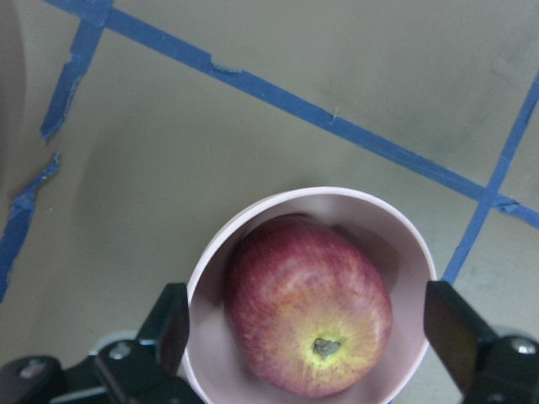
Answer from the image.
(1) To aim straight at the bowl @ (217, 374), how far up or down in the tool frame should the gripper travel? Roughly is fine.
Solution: 2 inches down in the wrist view.
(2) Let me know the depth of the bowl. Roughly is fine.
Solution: I'd estimate 7 inches.
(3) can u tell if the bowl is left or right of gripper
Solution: Going by the photo, left.
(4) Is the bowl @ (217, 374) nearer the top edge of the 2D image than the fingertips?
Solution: No.
